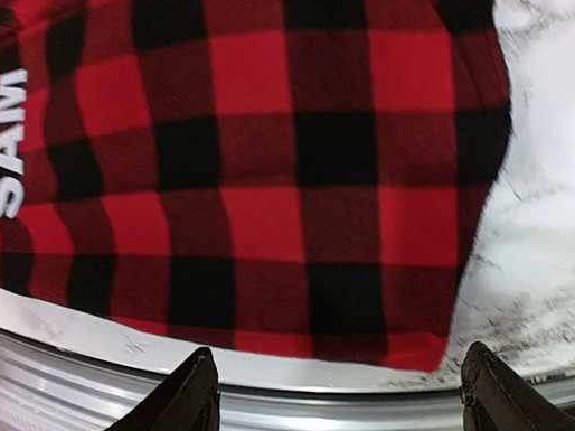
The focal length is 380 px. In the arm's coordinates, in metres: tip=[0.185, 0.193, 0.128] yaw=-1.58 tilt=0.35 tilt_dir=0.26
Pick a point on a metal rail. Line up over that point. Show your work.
Metal rail: at (311, 408)
Spot straight below the gripper: (356, 260)
Offset right in the image ≈ -0.031 m
Offset up in the image ≈ -0.115 m
Image right, in the arm's axes = (cos(yaw), sin(yaw)) = (cos(-1.58), sin(-1.58)) = (-0.009, -1.000)
Image up, in the arm's axes = (-sin(yaw), cos(yaw)) = (1.000, -0.009)
Move = offset right × image right + offset up × image up = -0.031 × (-0.009, -1.000) + (-0.115) × (1.000, -0.009) = (-0.115, 0.032) m
New position = tip + move = (0.185, 0.193) + (-0.115, 0.032) = (0.070, 0.225) m
Distance to move = √((-0.115)² + 0.032²) = 0.119 m
Lined up already (within 0.02 m)? 0.119 ≥ 0.02, so no
